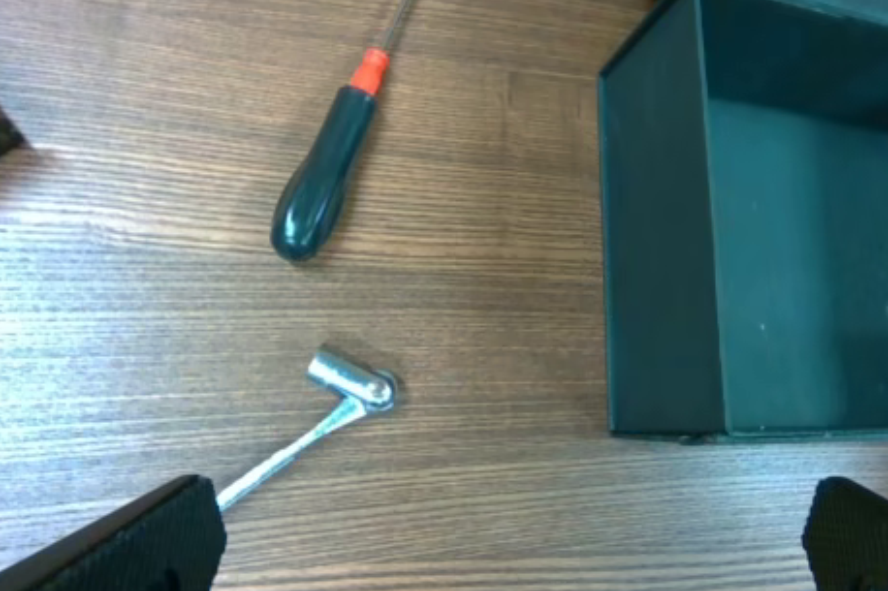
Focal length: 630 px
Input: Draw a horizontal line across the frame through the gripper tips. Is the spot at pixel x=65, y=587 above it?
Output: No.
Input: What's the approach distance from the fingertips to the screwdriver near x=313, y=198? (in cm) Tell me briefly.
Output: 16.0cm more.
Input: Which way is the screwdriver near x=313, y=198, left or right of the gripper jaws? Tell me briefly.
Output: Left, no doubt.
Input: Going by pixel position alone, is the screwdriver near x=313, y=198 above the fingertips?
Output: Yes.
